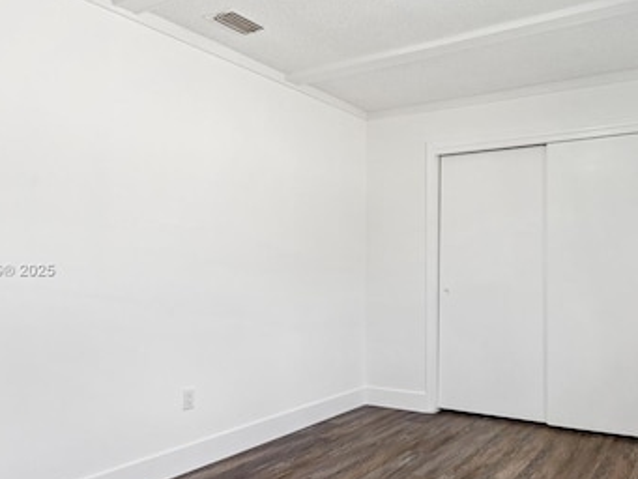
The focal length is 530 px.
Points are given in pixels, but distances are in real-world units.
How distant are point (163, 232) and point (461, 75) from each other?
215cm

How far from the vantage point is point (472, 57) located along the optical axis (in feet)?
10.8

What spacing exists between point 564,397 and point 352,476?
1.64 metres

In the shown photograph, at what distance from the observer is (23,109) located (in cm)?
260

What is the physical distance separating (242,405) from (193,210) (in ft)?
4.03

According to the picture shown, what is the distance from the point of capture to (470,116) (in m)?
4.05

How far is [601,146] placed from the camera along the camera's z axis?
3.40 metres

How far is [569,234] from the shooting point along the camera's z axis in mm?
3492

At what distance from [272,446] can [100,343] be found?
1.28 meters

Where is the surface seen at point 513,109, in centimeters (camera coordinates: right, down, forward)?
(145, -96, 383)

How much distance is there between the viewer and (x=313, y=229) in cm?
400

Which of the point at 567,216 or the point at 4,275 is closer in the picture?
the point at 4,275

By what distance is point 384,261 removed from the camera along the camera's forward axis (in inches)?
173

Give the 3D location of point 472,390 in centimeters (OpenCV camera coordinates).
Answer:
(119, 117, 394)

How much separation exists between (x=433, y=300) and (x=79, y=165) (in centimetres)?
255

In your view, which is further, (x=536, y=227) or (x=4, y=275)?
(x=536, y=227)

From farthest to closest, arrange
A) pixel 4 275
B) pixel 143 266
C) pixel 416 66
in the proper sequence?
1. pixel 416 66
2. pixel 143 266
3. pixel 4 275

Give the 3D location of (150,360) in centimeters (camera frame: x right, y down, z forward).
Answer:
(-85, 64, 297)

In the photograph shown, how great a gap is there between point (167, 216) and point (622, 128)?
2.87 metres

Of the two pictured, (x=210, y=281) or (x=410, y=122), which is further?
(x=410, y=122)

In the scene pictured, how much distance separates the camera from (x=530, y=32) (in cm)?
283

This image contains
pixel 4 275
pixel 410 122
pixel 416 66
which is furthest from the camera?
pixel 410 122

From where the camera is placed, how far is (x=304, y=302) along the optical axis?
3.89m
